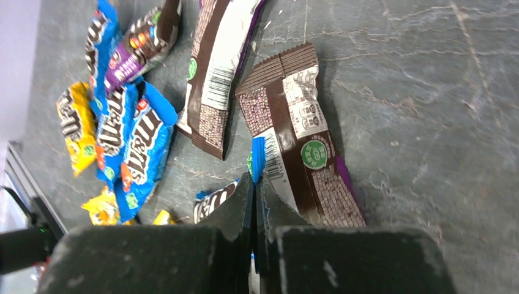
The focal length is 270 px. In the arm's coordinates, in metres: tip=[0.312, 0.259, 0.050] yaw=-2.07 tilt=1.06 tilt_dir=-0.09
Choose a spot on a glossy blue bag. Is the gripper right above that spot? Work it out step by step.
Glossy blue bag: pixel (143, 165)
Going straight down, the gripper lands at: (289, 174)
Offset right in the picture ≈ -0.144 m
Offset up in the picture ≈ 0.003 m
Picture right, in the arm's axes = (cos(yaw), sin(yaw)) = (cos(-2.07), sin(-2.07)) = (-0.479, -0.878)
Picture up, in the arm's axes = (-sin(yaw), cos(yaw)) = (0.878, -0.479)
Move = offset right × picture right + offset up × picture up = -0.144 × (-0.479, -0.878) + 0.003 × (0.878, -0.479) = (0.072, 0.125) m
Target = tip + move = (0.312, 0.259) + (0.072, 0.125) = (0.384, 0.384) m
Distance to move = √(0.072² + 0.125²) = 0.144 m
Lined up (within 0.02 m)? 0.144 ≥ 0.02, so no
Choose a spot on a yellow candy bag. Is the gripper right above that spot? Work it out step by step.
Yellow candy bag: pixel (74, 113)
Going straight down, the gripper lands at: (289, 174)
Offset right in the picture ≈ -0.294 m
Offset up in the picture ≈ 0.067 m
Picture right, in the arm's axes = (cos(yaw), sin(yaw)) = (cos(-2.07), sin(-2.07)) = (-0.479, -0.878)
Picture up, in the arm's axes = (-sin(yaw), cos(yaw)) = (0.878, -0.479)
Move = offset right × picture right + offset up × picture up = -0.294 × (-0.479, -0.878) + 0.067 × (0.878, -0.479) = (0.200, 0.226) m
Target = tip + move = (0.312, 0.259) + (0.200, 0.226) = (0.512, 0.485) m
Distance to move = √(0.200² + 0.226²) = 0.302 m
Lined up (within 0.02 m)? 0.302 ≥ 0.02, so no
